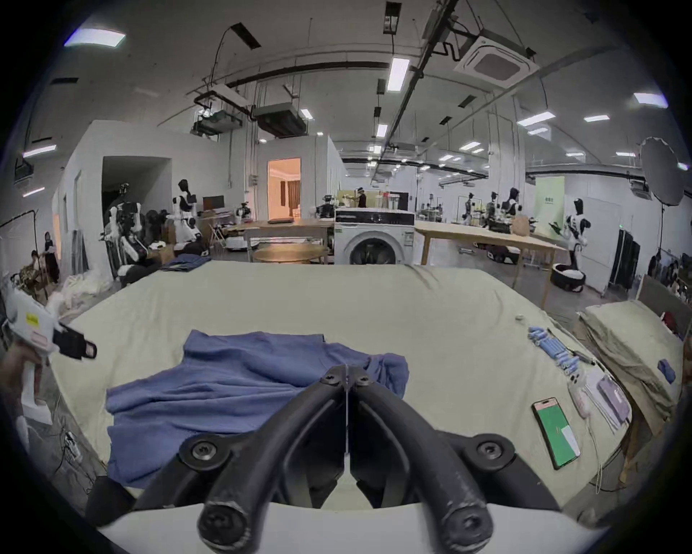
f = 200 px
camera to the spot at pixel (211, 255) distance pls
137.3 in

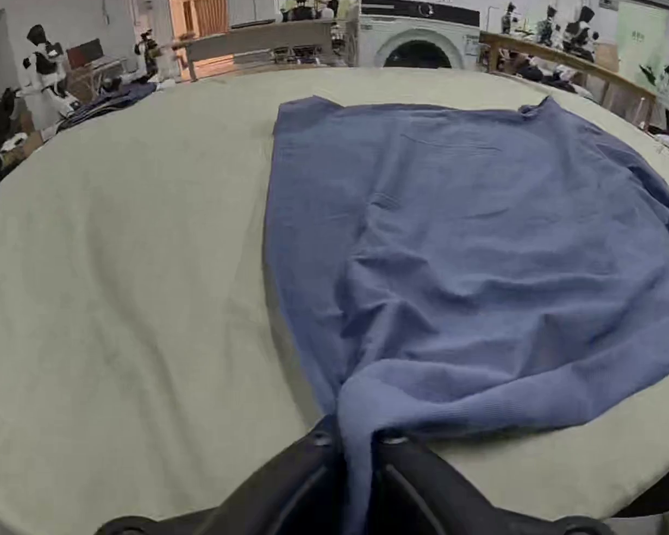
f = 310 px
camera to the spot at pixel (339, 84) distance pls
24.6 in

